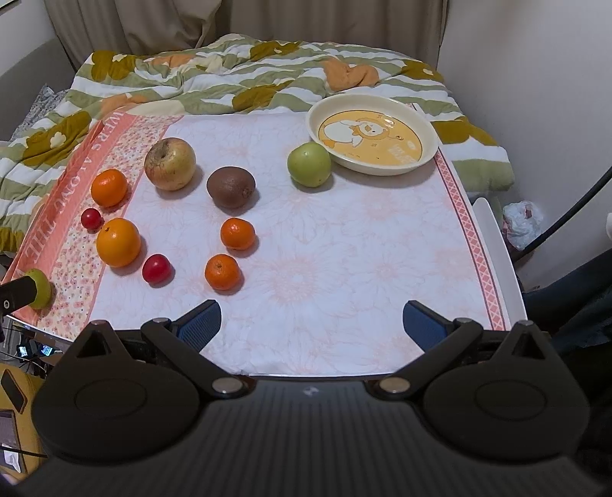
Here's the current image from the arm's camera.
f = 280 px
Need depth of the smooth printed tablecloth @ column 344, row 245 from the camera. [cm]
Estimated at 31.6 cm.
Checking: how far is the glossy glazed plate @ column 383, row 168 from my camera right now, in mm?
Its depth is about 341 mm.
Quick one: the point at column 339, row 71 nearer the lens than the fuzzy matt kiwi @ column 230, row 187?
No
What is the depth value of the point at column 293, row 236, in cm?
Maybe 32.2 cm.
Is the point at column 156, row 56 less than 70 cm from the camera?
No
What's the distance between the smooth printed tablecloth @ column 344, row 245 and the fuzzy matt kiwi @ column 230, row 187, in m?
Just about 0.146 m.
